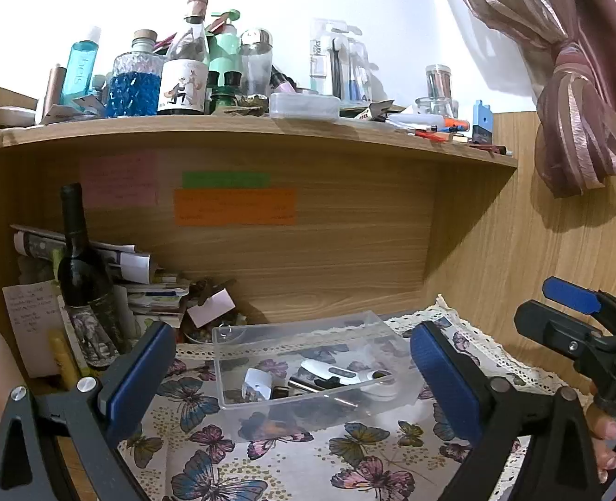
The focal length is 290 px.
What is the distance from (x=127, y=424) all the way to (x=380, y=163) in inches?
21.60

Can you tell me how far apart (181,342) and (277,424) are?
0.672 feet

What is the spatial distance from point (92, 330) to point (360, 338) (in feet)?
1.38

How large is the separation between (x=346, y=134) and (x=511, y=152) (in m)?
0.31

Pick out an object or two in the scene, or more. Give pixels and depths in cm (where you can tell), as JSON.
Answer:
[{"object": "wooden shelf", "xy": [248, 134], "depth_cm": 25.1}, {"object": "clear plastic box", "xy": [308, 338]}, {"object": "butterfly-print cloth", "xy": [248, 477], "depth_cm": 22.4}, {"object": "dark wine bottle", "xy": [83, 268], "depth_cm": 24.8}, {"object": "pink curtain", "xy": [581, 138]}]

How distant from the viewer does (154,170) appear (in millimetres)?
400

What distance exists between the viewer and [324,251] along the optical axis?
53.9 cm

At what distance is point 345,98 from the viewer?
43.2 centimetres

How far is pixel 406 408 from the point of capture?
0.33m

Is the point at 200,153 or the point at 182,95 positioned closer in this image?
the point at 182,95

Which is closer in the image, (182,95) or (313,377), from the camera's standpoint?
(182,95)

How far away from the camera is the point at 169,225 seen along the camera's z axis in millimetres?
434

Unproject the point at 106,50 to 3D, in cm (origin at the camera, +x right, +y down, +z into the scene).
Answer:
(-35.3, -35.5, 31.3)

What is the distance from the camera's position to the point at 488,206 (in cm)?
44.1

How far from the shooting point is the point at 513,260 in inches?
15.44

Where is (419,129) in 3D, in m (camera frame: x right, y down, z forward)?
(0.142, -0.151, 0.317)

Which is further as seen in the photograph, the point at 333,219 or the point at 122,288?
the point at 333,219

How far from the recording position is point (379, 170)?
0.53 m
